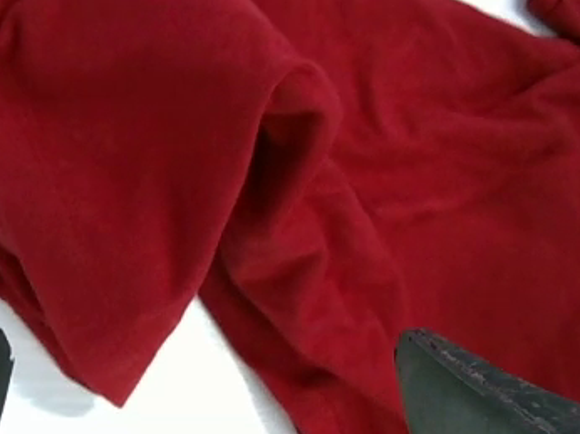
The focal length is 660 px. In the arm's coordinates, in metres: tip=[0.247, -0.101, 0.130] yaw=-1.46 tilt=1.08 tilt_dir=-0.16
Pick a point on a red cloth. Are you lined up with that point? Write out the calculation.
Red cloth: pixel (171, 104)
Going straight down, the gripper lands at: (103, 345)
Offset right in the image: about 0.012 m
Offset up in the image: about 0.075 m
Image right, in the arm's axes = (cos(yaw), sin(yaw)) = (cos(-1.46), sin(-1.46)) = (0.111, -0.994)
Image up, in the arm's axes = (-sin(yaw), cos(yaw)) = (0.994, 0.111)
Move = offset right * image right + offset up * image up = 0.012 * (0.111, -0.994) + 0.075 * (0.994, 0.111) = (0.076, -0.004) m
Target = tip + move = (0.247, -0.101) + (0.076, -0.004) = (0.323, -0.105) m
Distance to move = sqrt(0.076^2 + (-0.004)^2) = 0.076 m
Lined up (within 0.02 m)? 0.076 >= 0.02, so no
